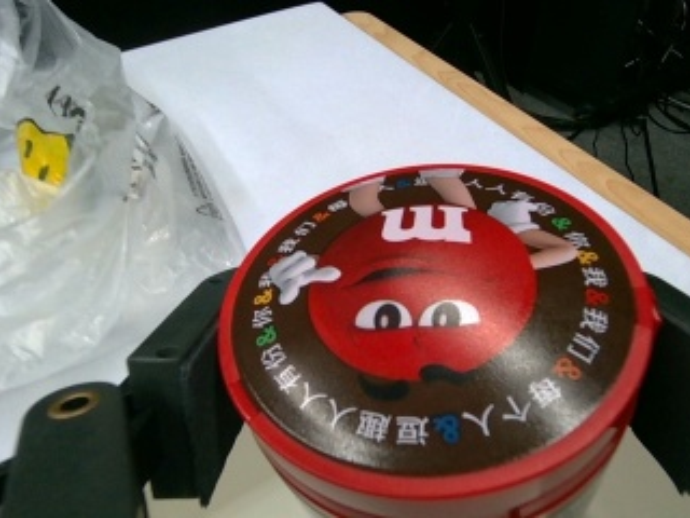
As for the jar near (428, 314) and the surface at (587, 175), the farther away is the surface at (587, 175).
